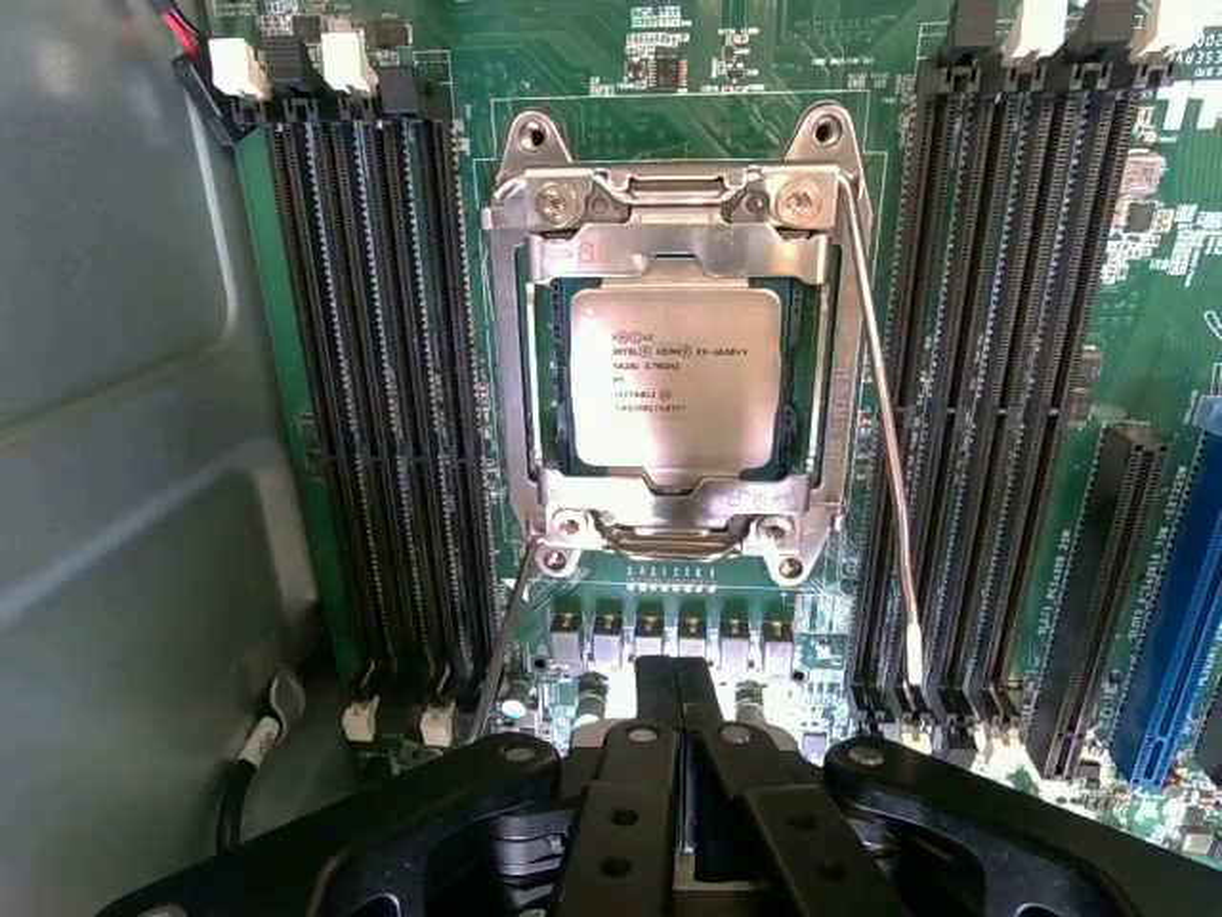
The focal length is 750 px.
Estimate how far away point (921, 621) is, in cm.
17.7
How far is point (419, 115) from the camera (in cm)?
13.3
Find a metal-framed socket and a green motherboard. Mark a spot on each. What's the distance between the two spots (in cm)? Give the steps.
Metal-framed socket: pixel (659, 201), depth ≈ 14.5 cm
Green motherboard: pixel (631, 115), depth ≈ 14.5 cm
Offset across the image ≈ 1.8 cm
Depth offset = 14.5 − 14.5 = 0.0 cm
Distance = √(offset across the image² + depth offset²) = √(1.8² + 0.0²) = 1.8 cm
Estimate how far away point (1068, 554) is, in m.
0.172
